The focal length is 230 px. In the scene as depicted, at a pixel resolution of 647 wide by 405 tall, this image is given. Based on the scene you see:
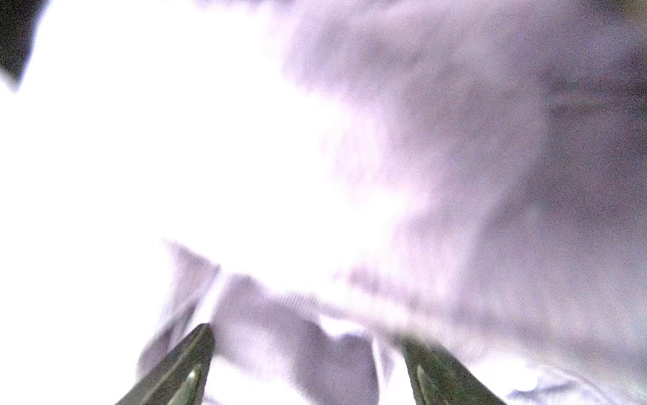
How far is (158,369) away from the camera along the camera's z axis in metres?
0.063

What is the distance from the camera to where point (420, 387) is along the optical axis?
3.29 inches

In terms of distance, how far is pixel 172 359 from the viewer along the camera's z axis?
6.7 centimetres

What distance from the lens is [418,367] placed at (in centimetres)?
8.4

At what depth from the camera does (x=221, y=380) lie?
114 mm

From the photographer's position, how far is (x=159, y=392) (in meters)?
0.057

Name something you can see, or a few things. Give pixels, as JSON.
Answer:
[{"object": "purple cloth", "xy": [490, 140]}]

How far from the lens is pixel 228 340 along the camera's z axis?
0.116 meters

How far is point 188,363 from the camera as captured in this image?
0.070 meters
